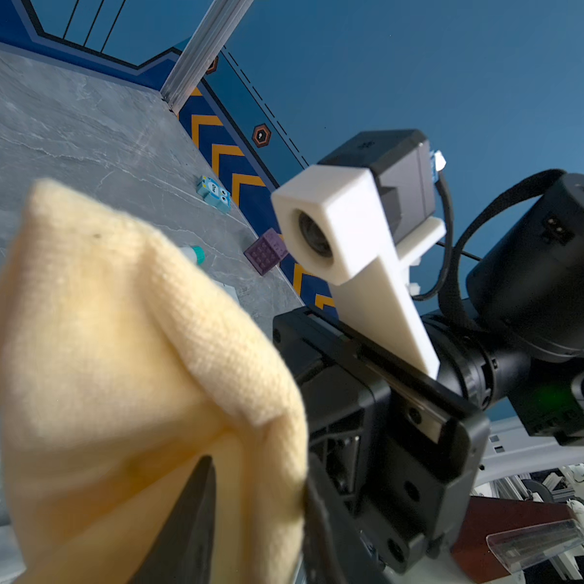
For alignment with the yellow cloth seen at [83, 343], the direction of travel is left.
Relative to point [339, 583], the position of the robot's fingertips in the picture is higher.
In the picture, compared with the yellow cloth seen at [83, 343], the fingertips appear lower.
